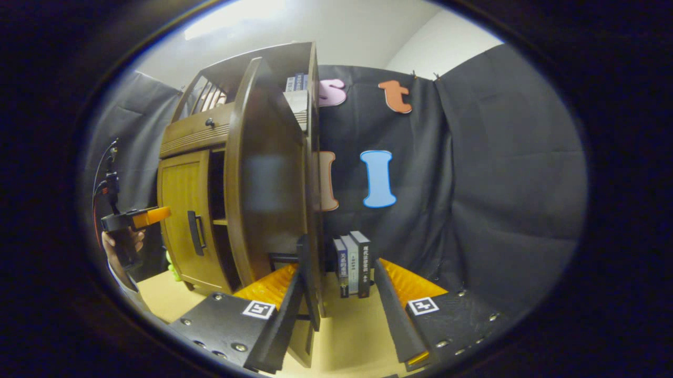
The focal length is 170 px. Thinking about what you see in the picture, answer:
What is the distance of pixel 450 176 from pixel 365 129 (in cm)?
54.8

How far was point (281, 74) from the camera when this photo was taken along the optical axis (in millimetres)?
559

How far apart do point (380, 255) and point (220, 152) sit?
0.868 m

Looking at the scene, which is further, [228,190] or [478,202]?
[478,202]

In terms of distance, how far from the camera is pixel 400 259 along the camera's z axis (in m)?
0.821

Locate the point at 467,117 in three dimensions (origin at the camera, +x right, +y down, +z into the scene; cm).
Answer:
(68.4, -45.2, 59.8)

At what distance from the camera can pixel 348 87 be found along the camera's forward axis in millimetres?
753

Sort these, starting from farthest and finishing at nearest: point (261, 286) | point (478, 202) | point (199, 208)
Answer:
point (478, 202), point (199, 208), point (261, 286)

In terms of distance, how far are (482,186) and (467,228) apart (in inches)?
9.78

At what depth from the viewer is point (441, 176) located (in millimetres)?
792

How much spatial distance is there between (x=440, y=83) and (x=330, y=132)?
2.854 ft

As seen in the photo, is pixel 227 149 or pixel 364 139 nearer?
pixel 227 149

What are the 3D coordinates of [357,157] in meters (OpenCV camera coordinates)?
(0.097, -0.195, 0.784)

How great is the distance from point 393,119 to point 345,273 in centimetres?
85.6

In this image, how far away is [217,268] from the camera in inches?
13.75

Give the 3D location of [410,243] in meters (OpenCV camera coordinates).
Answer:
(0.395, 0.310, 0.814)

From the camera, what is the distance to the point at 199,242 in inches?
12.49

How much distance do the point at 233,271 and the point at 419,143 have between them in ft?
3.412

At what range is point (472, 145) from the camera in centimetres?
60.4

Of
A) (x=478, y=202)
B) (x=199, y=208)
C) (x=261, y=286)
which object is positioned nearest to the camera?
(x=261, y=286)

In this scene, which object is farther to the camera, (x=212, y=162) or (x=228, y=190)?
(x=212, y=162)

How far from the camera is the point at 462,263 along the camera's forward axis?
64.4 cm

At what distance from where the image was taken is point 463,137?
0.653 metres
